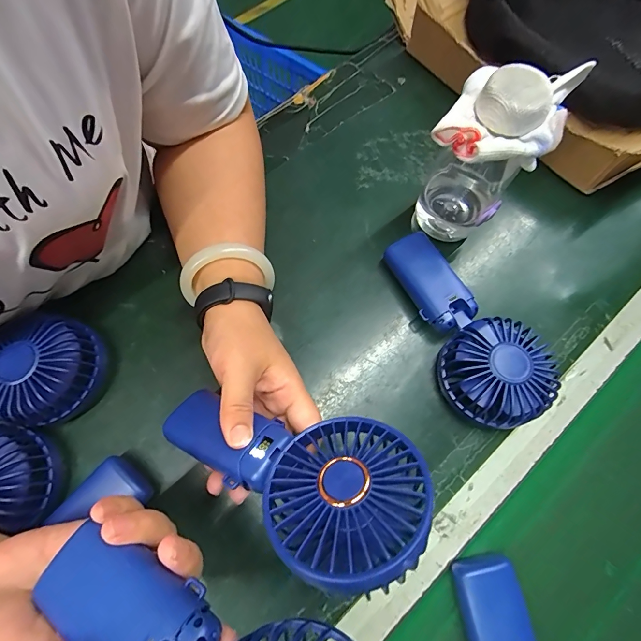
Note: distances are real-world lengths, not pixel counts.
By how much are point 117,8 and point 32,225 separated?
0.120 m

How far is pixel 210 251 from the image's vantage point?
0.287m

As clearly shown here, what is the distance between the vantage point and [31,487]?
259mm

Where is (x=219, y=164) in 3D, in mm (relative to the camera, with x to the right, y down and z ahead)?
(-84, -129, 302)

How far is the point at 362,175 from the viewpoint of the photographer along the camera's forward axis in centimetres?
38.7

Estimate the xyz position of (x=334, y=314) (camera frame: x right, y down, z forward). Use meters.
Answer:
(0.013, -0.006, 0.343)

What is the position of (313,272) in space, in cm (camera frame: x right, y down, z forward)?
(-0.7, -4.7, 35.7)

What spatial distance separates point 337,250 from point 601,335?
0.259 metres

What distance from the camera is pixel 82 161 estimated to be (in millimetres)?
206

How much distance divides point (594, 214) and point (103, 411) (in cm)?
51.7

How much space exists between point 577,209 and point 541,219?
42 millimetres

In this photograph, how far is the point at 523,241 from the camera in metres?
0.367

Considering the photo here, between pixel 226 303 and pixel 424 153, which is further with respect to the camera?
pixel 424 153

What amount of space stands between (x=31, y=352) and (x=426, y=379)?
0.321 metres

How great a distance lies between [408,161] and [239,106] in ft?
0.607

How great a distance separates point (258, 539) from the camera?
0.947ft

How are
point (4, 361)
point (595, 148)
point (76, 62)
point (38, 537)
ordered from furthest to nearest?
point (595, 148) → point (4, 361) → point (38, 537) → point (76, 62)

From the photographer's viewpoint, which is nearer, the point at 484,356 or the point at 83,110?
the point at 83,110

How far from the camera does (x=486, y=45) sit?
0.412 m

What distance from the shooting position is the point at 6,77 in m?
0.163

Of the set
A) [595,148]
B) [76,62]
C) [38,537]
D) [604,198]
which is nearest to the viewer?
[76,62]

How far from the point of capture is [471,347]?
0.957 ft
